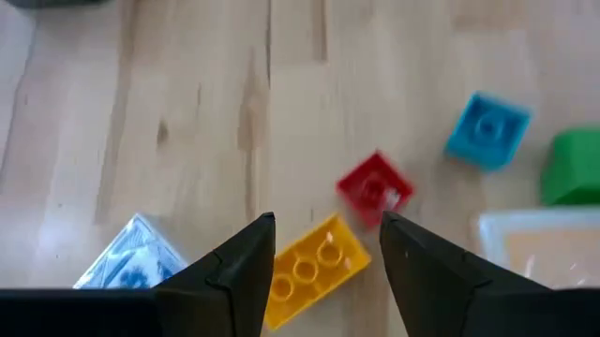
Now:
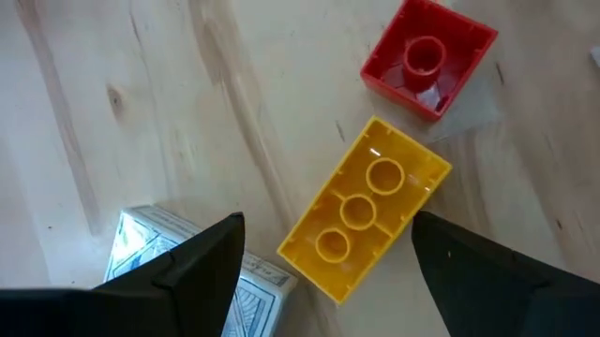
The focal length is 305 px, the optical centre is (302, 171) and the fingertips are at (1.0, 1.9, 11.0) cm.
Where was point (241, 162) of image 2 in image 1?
[236, 209]
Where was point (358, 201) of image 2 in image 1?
[307, 264]
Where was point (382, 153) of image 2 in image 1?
[332, 239]
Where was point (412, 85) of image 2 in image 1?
[364, 203]
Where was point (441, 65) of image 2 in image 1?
[383, 198]
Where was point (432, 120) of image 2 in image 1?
[371, 228]
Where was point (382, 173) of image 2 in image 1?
[328, 252]
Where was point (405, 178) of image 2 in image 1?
[341, 260]
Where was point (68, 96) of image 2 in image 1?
[127, 117]
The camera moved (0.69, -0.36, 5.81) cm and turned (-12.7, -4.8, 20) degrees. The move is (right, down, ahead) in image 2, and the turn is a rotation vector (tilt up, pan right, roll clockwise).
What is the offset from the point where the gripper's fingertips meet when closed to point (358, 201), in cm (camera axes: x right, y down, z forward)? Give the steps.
Same point in image 1: (307, 264)
Lens distortion: small
Corrected for the turn = (307, 264) rotated by (12.7, 4.8, -20) degrees = (351, 184)
Disparity in y = 184 − 201 = -17 px
Pixels from centre = 184 − 171 = 13 px
Depth = (focal length × move down − pixels from centre × move ahead) / disparity = (305 × (-0.36) − 13 × 5.81) / (-17) = (-109.8 − 75.53) / (-17) = -185.33 / (-17) = 10.9 cm
Right of the camera = (x − centre x) × depth / focal length = (358 − 302) × 10.9 / 305 = 2.0 cm
Down from the camera = (y − centre y) × depth / focal length = (201 − 171) × 10.9 / 305 = 1.1 cm
Offset = (right, down, depth) − fingertips = (2.0, 1.1, 10.9) − (1.0, 1.9, 11.0) = (1.0, -0.8, -0.1) cm
Would the fingertips close on that exact spot? yes
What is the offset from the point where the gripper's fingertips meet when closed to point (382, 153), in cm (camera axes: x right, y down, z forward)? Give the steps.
Same point in image 1: (332, 239)
Lens distortion: small
Corrected for the turn = (332, 239) rotated by (12.7, 4.8, -20) degrees = (367, 153)
Disparity in x = 367 − 382 = -15 px
Pixels from centre = 367 − 302 = 65 px
Depth = (focal length × move right − pixels from centre × move ahead) / disparity = (305 × 0.69 − 65 × 5.81) / (-15) = (210.45 − 377.65) / (-15) = -167.2 / (-15) = 11.1 cm
Right of the camera = (x − centre x) × depth / focal length = (382 − 302) × 11.1 / 305 = 2.9 cm
Down from the camera = (y − centre y) × depth / focal length = (153 − 171) × 11.1 / 305 = -0.7 cm
Offset = (right, down, depth) − fingertips = (2.9, -0.7, 11.1) − (1.0, 1.9, 11.0) = (1.9, -2.6, 0.1) cm
Would the fingertips close on that exact spot? no
